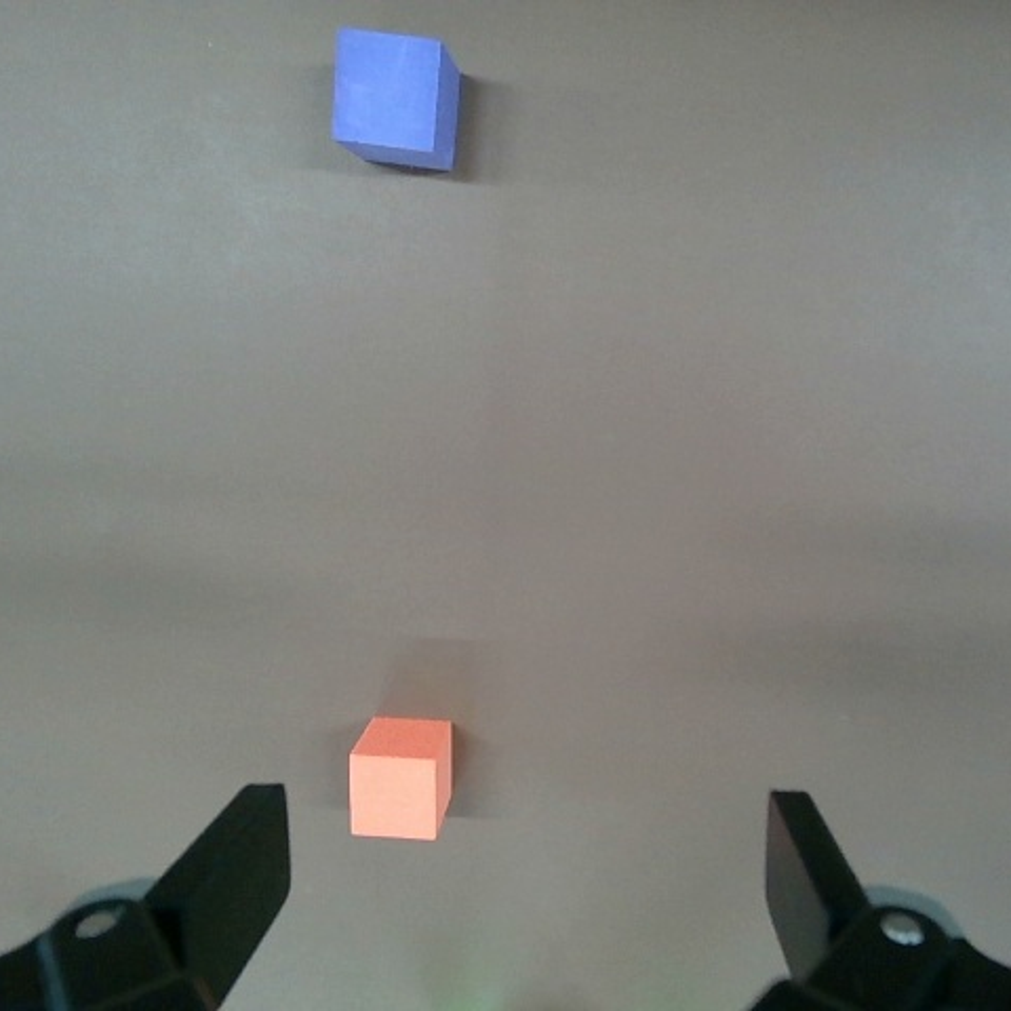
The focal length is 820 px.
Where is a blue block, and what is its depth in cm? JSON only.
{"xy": [399, 83], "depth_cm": 46.3}
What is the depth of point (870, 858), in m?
0.639
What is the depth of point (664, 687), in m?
0.610
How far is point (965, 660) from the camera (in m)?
0.601
